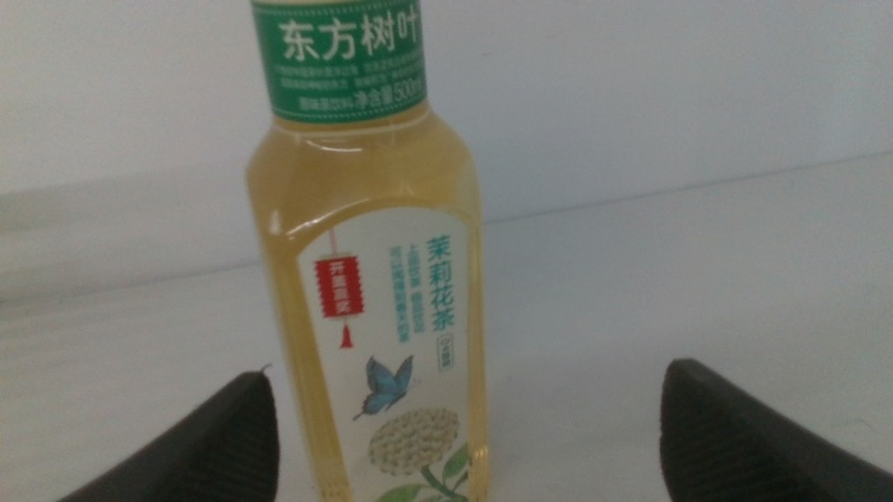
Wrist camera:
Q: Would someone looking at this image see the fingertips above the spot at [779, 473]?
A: Yes.
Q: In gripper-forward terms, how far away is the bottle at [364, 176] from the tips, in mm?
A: About 47 mm.
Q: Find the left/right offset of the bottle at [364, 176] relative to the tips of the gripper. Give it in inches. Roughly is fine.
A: 1 in to the left.
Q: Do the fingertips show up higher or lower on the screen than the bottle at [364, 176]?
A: Lower.
